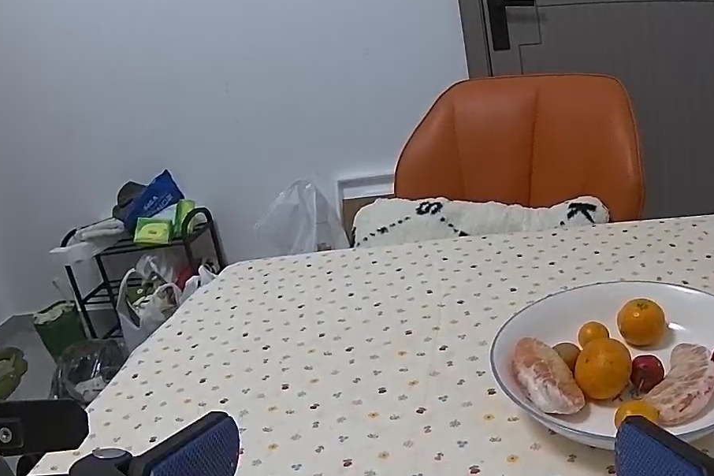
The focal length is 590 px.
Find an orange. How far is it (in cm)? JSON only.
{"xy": [601, 370], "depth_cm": 38.7}
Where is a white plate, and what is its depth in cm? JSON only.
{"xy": [697, 317], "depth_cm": 44.2}
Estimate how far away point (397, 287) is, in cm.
64.8
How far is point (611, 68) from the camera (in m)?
1.753
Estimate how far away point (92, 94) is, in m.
1.956
